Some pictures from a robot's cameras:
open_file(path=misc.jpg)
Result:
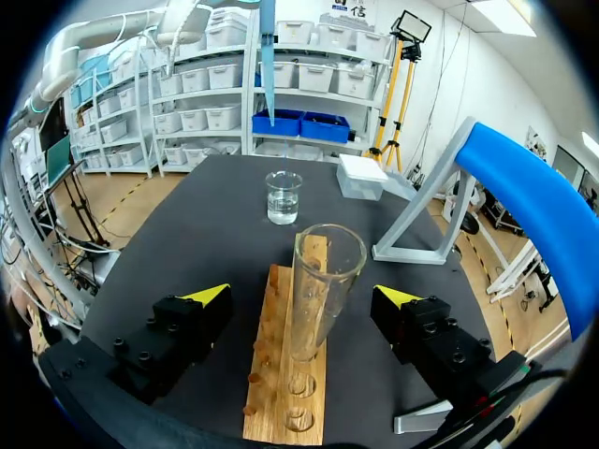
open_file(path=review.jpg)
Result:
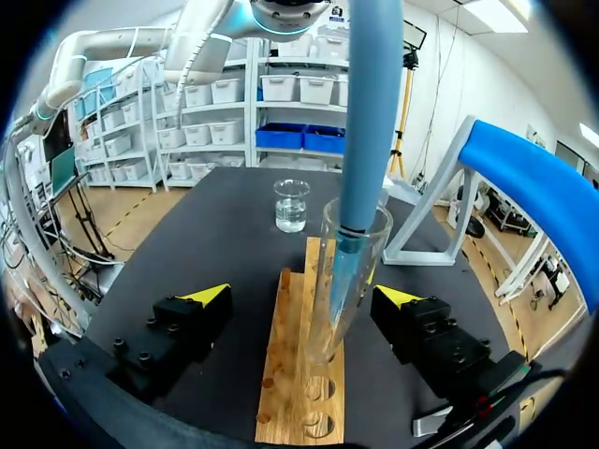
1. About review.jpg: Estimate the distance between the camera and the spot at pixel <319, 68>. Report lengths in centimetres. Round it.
approximately 156 cm
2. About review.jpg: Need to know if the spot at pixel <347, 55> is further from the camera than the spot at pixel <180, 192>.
no
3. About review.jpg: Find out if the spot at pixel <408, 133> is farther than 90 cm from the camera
yes
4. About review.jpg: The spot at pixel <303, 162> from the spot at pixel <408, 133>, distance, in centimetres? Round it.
approximately 133 cm
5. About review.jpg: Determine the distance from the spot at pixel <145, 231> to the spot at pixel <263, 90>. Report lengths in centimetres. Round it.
approximately 165 cm
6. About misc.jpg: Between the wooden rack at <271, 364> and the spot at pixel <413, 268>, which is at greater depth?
the spot at pixel <413, 268>
